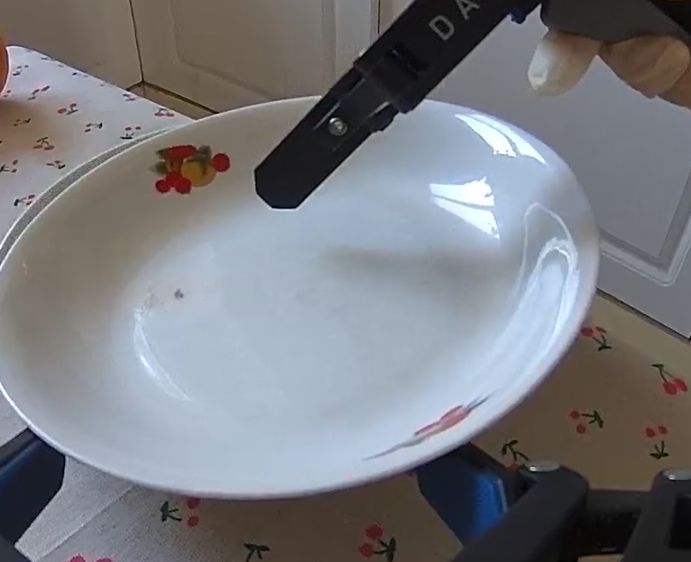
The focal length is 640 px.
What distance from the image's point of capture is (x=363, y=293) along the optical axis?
18.6 cm

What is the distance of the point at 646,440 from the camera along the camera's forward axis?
0.671 feet

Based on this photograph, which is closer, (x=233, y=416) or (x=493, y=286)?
(x=233, y=416)

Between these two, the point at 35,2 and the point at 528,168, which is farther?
the point at 35,2

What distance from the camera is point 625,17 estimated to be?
6.75 inches

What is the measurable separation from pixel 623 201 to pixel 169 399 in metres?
0.792

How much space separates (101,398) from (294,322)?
0.192 feet

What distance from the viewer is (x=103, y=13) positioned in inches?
46.99

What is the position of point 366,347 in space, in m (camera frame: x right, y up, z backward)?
(0.006, -0.018, -0.173)

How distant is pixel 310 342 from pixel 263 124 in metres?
0.099

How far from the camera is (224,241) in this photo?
204 mm

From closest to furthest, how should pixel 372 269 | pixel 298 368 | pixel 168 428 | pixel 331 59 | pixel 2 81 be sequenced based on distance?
pixel 168 428, pixel 298 368, pixel 372 269, pixel 2 81, pixel 331 59

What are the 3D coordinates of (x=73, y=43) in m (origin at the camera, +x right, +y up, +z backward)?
(-0.551, 0.500, -1.171)

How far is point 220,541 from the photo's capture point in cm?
17.5

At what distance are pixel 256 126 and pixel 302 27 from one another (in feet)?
2.741

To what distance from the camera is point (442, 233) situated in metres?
0.196

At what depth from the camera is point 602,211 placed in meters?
0.840

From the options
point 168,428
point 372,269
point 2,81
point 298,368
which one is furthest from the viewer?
point 2,81

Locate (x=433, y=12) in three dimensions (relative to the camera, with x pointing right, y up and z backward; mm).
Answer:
(23, 64, -143)

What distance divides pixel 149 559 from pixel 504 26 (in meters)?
0.782

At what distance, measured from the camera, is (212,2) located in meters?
1.088

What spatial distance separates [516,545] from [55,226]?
0.167 meters

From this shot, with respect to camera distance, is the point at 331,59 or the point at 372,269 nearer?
the point at 372,269
